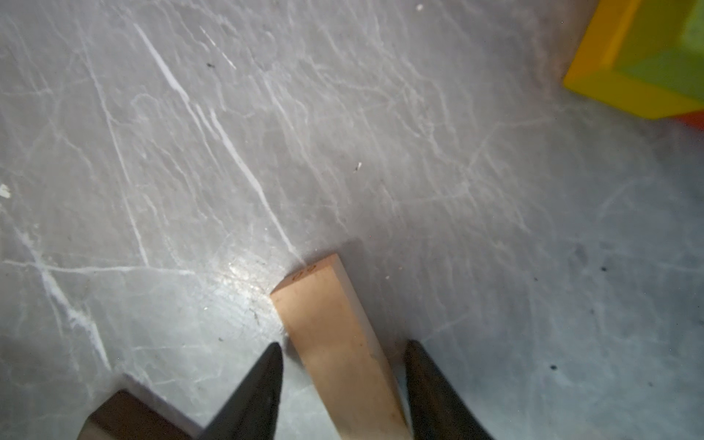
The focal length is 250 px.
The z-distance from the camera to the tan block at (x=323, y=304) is 3.3 in.
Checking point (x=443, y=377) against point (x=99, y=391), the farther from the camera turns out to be point (x=99, y=391).
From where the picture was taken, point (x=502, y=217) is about 3.5 in away.
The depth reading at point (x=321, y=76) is 3.5 in.
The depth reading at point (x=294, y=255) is 3.8 in.
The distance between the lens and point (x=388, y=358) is 3.9 in.
